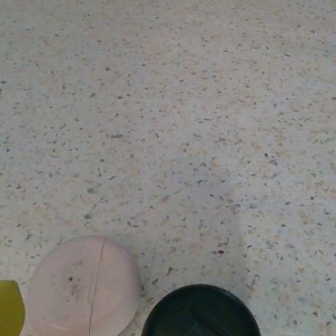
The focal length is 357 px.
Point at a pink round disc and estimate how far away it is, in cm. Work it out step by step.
Location: (84, 292)
Endpoints: (27, 293), (140, 293)
Size in the image = 140 - 27 = 113 px
Real size ≈ 4.8 cm
Distance from the camera = focal length * real size / size in the image = 357 * 4.8 / 113 = 15.2 cm
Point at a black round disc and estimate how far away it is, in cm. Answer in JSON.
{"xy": [200, 333], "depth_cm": 14.0}
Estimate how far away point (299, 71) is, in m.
0.279
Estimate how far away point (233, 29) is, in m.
0.317
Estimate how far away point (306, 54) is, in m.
0.294
